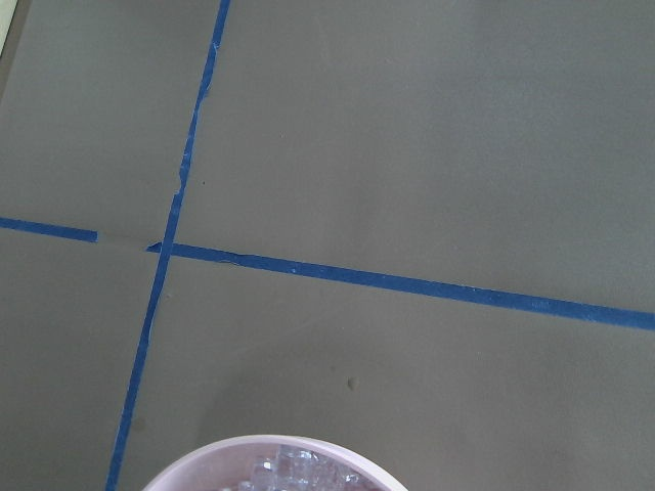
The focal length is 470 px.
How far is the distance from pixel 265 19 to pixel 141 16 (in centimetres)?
13.2

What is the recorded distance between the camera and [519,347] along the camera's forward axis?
29.9cm

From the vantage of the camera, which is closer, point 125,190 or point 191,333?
point 191,333

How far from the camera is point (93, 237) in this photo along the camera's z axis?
412 mm

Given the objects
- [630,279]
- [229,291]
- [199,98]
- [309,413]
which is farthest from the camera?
[199,98]

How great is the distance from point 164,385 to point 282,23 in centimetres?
30.9

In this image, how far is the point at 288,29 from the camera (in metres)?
0.392

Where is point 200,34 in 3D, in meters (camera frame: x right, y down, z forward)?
(-0.113, -0.186, 0.419)

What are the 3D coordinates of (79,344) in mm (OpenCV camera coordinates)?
(-209, 85, 396)

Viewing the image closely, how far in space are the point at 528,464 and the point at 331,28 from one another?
344 mm

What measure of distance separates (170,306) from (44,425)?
0.150 meters

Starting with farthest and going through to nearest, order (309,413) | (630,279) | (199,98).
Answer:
(199,98) > (309,413) > (630,279)

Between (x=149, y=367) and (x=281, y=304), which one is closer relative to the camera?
(x=281, y=304)

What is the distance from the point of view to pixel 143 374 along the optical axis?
14.70 inches

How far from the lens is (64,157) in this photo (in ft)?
1.440

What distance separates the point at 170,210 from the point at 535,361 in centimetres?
29.8

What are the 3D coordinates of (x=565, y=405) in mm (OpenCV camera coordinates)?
(144, 98, 286)

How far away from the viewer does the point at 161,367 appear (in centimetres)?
37.0

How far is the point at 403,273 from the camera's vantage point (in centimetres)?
32.8

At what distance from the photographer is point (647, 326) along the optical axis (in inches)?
11.06

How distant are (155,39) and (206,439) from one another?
1.148 ft

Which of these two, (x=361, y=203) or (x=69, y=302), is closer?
(x=361, y=203)

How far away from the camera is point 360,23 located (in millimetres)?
373
